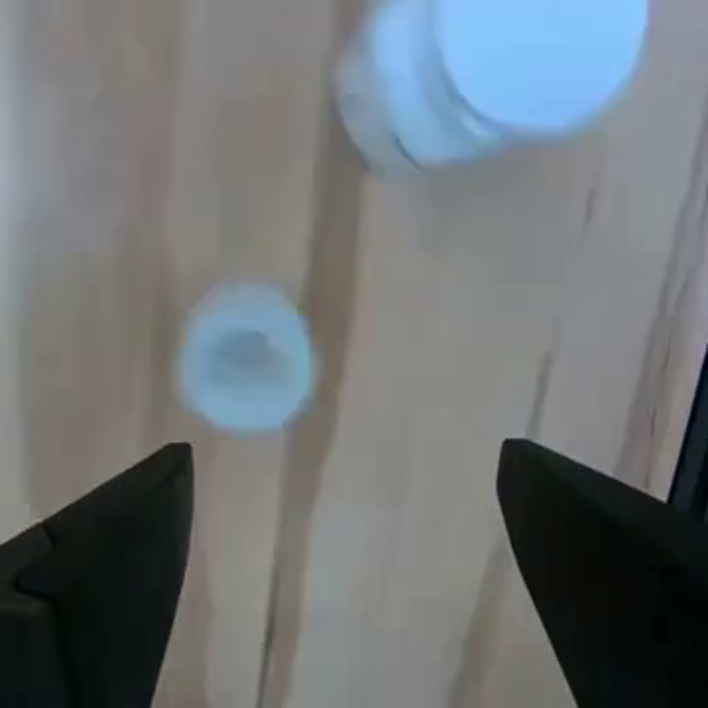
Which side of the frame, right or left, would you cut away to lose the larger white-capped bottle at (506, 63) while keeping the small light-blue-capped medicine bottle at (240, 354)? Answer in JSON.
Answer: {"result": "right"}
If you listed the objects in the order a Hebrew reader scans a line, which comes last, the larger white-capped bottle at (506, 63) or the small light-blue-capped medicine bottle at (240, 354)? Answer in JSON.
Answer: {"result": "the small light-blue-capped medicine bottle"}
